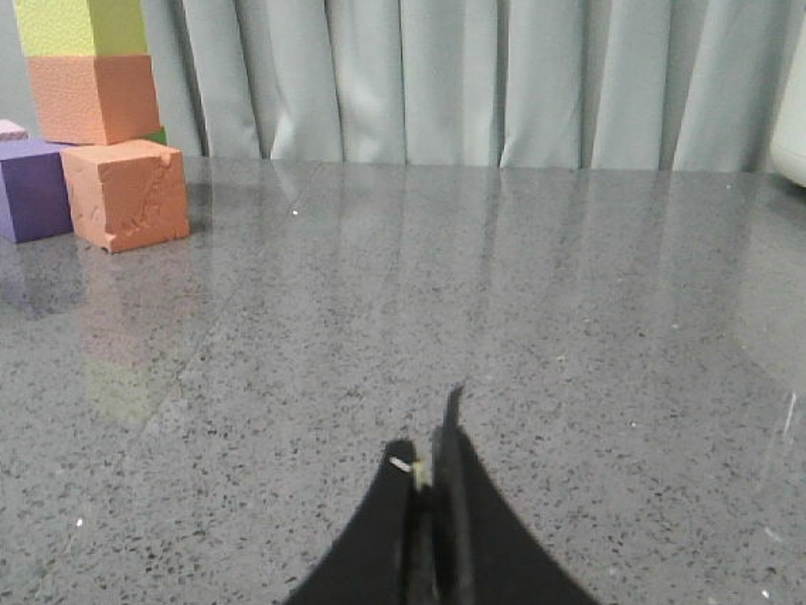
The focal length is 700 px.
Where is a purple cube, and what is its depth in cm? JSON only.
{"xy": [19, 177], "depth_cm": 48.3}
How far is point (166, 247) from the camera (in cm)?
50.0
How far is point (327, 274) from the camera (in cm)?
46.0
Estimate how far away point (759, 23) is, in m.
0.694
